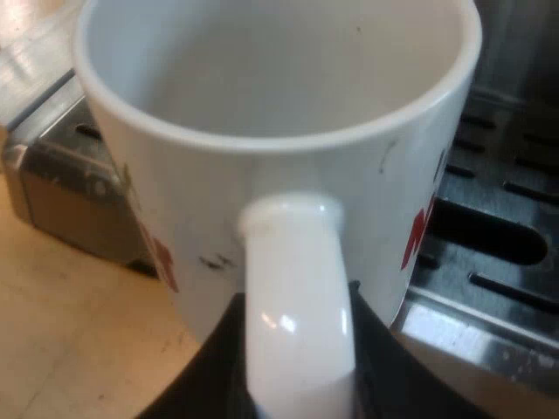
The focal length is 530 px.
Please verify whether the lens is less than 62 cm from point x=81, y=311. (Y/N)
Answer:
Y
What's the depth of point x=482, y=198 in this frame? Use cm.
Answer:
Roughly 21.8 cm from the viewpoint.
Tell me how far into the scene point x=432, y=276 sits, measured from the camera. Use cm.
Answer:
I'd estimate 19.5 cm.
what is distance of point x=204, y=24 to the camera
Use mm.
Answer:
The depth is 151 mm.
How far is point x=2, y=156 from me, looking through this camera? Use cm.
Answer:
Somewhere near 25.2 cm.
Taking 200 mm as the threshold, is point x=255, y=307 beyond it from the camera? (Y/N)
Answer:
N
